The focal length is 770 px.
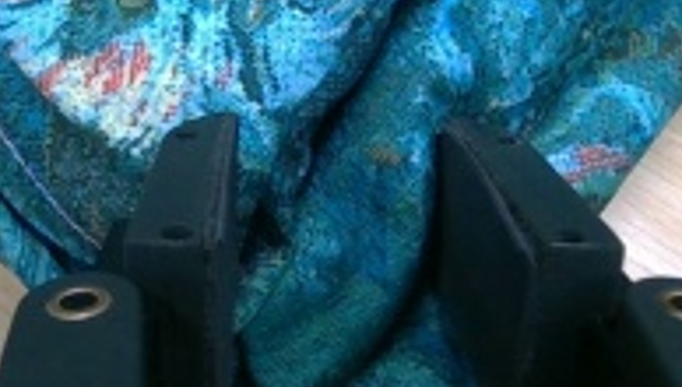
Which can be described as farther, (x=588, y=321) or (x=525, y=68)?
(x=525, y=68)

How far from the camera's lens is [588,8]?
98 mm

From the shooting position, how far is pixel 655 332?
0.065 m

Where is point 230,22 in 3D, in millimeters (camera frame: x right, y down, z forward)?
(-15, -24, 104)

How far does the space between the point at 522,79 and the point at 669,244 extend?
4.6 centimetres

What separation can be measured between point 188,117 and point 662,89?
0.064m

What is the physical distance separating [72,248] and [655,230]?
88mm

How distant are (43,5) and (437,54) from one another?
6.8cm

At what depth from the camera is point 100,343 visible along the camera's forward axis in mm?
60

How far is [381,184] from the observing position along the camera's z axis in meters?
0.089

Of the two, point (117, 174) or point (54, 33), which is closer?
point (117, 174)

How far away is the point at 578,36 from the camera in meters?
0.099

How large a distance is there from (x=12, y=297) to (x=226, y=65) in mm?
43

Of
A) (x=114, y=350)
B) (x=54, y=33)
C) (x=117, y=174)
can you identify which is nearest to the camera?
(x=114, y=350)

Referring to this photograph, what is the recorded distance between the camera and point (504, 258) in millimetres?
74

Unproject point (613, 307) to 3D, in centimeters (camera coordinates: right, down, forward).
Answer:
(2.4, 1.0, 7.1)

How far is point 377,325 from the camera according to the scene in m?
0.087

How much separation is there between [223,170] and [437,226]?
0.086 feet

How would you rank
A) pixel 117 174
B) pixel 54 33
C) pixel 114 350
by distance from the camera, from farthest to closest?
1. pixel 54 33
2. pixel 117 174
3. pixel 114 350

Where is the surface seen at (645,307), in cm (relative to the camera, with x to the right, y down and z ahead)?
(2.5, 0.9, 6.7)

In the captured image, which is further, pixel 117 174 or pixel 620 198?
pixel 620 198

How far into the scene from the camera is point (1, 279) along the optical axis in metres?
0.103

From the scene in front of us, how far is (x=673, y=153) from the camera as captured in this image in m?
0.131
